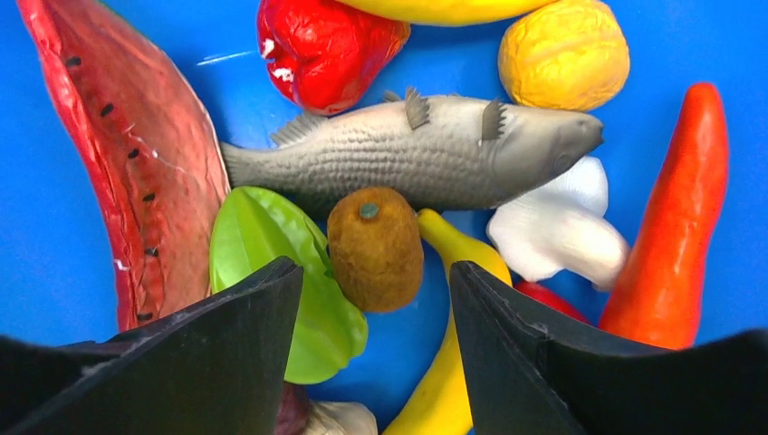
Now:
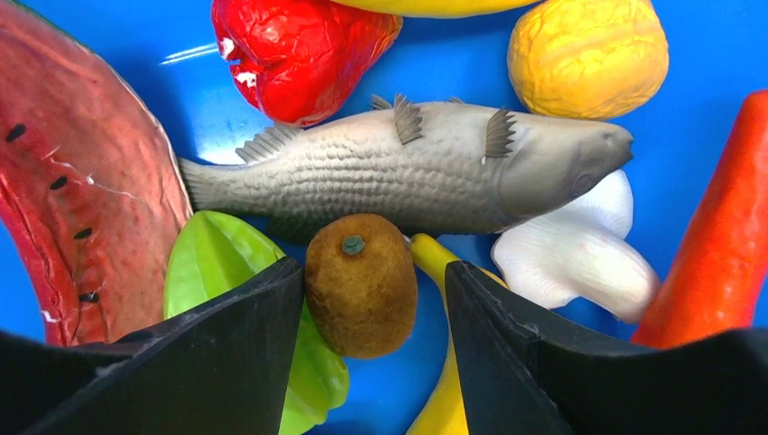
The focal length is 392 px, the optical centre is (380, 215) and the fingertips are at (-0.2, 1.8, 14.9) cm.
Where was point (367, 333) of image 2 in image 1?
[386, 283]
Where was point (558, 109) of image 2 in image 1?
[541, 101]
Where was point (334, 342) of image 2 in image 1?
[357, 294]
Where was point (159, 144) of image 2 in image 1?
[206, 128]
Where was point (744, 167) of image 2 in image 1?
[689, 144]
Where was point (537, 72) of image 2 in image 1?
[523, 71]
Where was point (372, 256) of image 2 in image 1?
[385, 218]
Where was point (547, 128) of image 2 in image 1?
[532, 115]
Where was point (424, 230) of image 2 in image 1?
[430, 206]
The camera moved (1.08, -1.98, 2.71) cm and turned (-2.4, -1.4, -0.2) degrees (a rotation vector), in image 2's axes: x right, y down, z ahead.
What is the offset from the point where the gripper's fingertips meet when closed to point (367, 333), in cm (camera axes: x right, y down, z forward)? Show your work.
Same point in image 1: (386, 283)
Lens distortion: small
With the camera's turn undone = (386, 283) rotated by (2.4, 1.4, 0.2) degrees = (395, 266)
Disparity in y = 266 - 333 = -67 px
Pixels from centre = 266 - 215 = 51 px
Depth = (focal length * move down - pixels from centre * move ahead) / disparity = (392 * (-1.98) - 51 * 2.71) / (-67) = (-776.16 - 138.21) / (-67) = -914.37 / (-67) = 13.6 cm
Right of the camera = (x - centre x) * depth / focal length = (367 - 380) * 13.6 / 392 = -0.5 cm
Down from the camera = (y - centre y) * depth / focal length = (333 - 215) * 13.6 / 392 = 4.1 cm
From the fingertips = (right, down, depth) - fingertips = (-0.5, 4.1, 13.6) - (-0.2, 1.8, 14.9) = (-0.3, 2.3, -1.3) cm
Between the fingers? maybe
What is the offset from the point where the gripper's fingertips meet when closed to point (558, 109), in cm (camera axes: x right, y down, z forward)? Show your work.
Same point in image 1: (541, 101)
Lens distortion: small
With the camera's turn undone = (541, 101) rotated by (2.4, 1.4, 0.2) degrees = (555, 82)
Disparity in y = 82 - 109 = -27 px
Pixels from centre = 82 - 215 = -133 px
Depth = (focal length * move down - pixels from centre * move ahead) / disparity = (392 * (-1.98) - (-133) * 2.71) / (-27) = (-776.16 - (-360.43)) / (-27) = -415.73 / (-27) = 15.4 cm
Right of the camera = (x - centre x) * depth / focal length = (558 - 380) * 15.4 / 392 = 7.0 cm
Down from the camera = (y - centre y) * depth / focal length = (109 - 215) * 15.4 / 392 = -4.2 cm
From the fingertips = (right, down, depth) - fingertips = (7.0, -4.2, 15.4) - (-0.2, 1.8, 14.9) = (7.2, -6.0, 0.5) cm
Between the fingers? no
